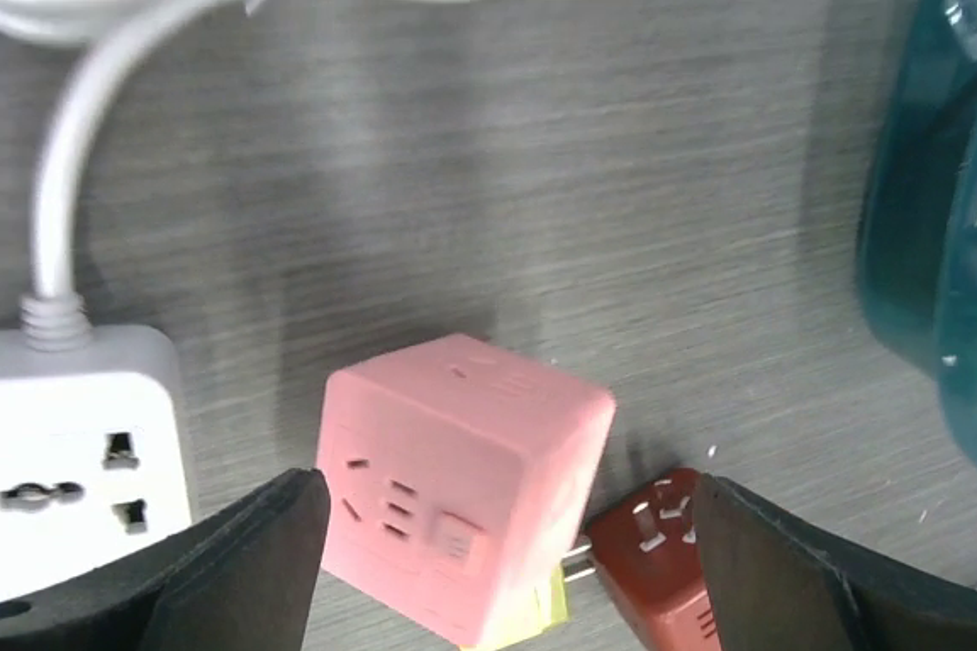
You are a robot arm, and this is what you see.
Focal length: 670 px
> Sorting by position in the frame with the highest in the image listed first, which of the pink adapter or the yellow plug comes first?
the pink adapter
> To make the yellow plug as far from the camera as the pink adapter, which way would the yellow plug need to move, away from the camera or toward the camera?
toward the camera
